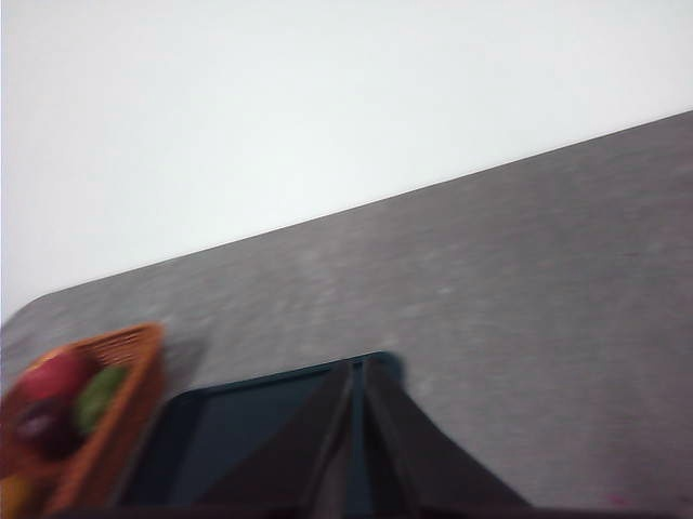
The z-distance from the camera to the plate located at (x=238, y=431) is 46.1 cm.
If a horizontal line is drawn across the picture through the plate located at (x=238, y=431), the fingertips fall above it.
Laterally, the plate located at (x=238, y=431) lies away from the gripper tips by 11.0 cm to the left.
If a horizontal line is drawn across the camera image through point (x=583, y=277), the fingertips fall below it.
